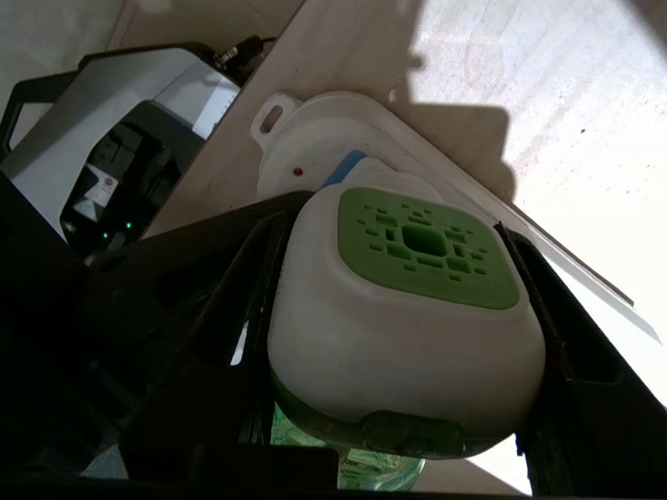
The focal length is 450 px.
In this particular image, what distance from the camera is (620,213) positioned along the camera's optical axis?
0.560 feet

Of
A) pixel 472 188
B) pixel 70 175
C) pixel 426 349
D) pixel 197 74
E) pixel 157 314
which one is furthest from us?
pixel 70 175

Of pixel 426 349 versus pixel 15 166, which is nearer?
pixel 426 349

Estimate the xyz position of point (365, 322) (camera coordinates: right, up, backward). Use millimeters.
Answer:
(5, -12, -74)

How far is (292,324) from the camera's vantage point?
0.08 m

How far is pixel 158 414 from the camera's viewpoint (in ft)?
0.22

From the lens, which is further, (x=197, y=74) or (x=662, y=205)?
(x=197, y=74)

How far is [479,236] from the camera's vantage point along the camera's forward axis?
3.78 inches

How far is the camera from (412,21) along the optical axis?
5.55 inches

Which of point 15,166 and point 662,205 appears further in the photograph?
point 15,166

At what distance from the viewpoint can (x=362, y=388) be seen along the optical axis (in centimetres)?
7.5

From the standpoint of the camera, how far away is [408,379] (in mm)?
74

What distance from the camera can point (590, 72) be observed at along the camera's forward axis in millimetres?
146

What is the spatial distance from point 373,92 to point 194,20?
0.82 m

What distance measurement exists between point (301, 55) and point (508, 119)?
0.07 metres

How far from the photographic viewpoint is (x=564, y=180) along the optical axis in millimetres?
166

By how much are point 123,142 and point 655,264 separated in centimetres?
76.4

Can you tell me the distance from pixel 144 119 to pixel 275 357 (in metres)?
0.71

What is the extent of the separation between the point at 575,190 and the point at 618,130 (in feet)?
0.08

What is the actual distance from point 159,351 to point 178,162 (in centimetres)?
64.5

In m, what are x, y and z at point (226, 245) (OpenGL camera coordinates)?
(-0.031, 0.001, -0.132)

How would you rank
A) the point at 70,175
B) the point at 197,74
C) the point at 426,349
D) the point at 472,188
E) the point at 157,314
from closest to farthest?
1. the point at 426,349
2. the point at 157,314
3. the point at 472,188
4. the point at 197,74
5. the point at 70,175

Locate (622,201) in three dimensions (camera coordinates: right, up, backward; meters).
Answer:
(0.113, 0.019, -0.168)
